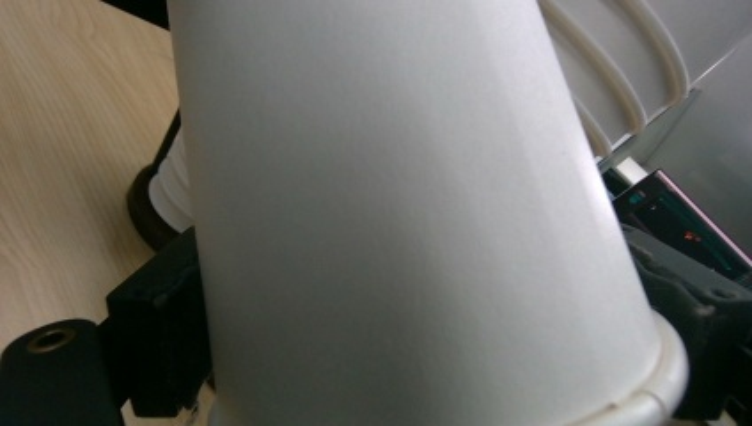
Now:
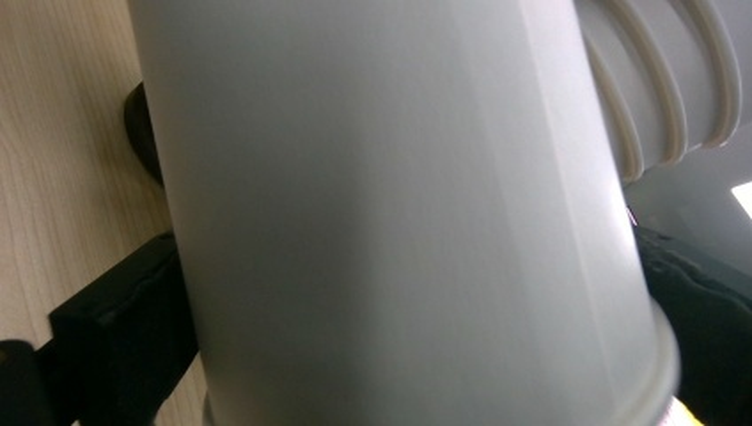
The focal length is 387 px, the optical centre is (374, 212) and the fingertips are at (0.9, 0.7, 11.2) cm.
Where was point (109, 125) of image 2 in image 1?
[115, 220]
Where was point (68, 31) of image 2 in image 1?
[67, 144]
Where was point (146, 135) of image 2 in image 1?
[150, 220]
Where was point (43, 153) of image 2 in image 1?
[59, 260]
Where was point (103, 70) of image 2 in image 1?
[103, 170]
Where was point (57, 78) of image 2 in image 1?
[63, 189]
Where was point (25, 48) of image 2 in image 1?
[32, 170]
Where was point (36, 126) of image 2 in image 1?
[49, 238]
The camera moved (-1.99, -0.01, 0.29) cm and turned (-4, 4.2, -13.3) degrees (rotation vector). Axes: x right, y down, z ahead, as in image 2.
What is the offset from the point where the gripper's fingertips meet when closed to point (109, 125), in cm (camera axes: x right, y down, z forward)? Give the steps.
Same point in image 1: (115, 220)
Lens distortion: small
Corrected for the turn = (115, 220) rotated by (4, -4.2, 13.3) degrees = (79, 126)
Parallax in x = 79 - 109 = -30 px
Pixels from centre = 79 - 374 = -295 px
Depth = (focal length * move right - pixels from centre * move ahead) / parallax = (387 * (-1.99) - (-295) * 0.29) / (-30) = (-770.13 - (-85.55)) / (-30) = -684.58 / (-30) = 22.8 cm
Right of the camera: about -15.8 cm
Down from the camera: about -5.2 cm
Offset = (right, down, depth) - fingertips = (-15.8, -5.2, 22.8) - (0.9, 0.7, 11.2) = (-16.7, -5.9, 11.6) cm
Between the fingers? no
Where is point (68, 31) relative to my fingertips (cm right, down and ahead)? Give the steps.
Same point in image 1: (67, 144)
Lens distortion: small
Corrected for the turn = (67, 144) rotated by (4, -4.2, 13.3) degrees = (40, 32)
Parallax in x = 40 - 68 = -28 px
Pixels from centre = 40 - 374 = -334 px
Depth = (focal length * move right - pixels from centre * move ahead) / parallax = (387 * (-1.99) - (-334) * 0.29) / (-28) = (-770.13 - (-96.86)) / (-28) = -673.27 / (-28) = 24.0 cm
Right of the camera: about -19.2 cm
Down from the camera: about -11.4 cm
Offset = (right, down, depth) - fingertips = (-19.2, -11.4, 24.0) - (0.9, 0.7, 11.2) = (-20.1, -12.1, 12.8) cm
Between the fingers? no
